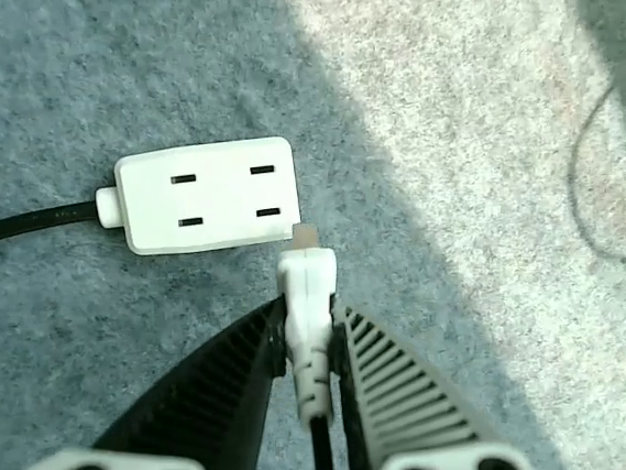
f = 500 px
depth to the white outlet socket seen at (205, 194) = 14 cm
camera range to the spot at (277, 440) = 21 cm
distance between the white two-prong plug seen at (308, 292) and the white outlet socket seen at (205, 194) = 4 cm
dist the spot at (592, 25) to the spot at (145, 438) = 19 cm
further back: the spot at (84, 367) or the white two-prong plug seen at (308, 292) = The spot at (84, 367)
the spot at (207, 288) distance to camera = 17 cm
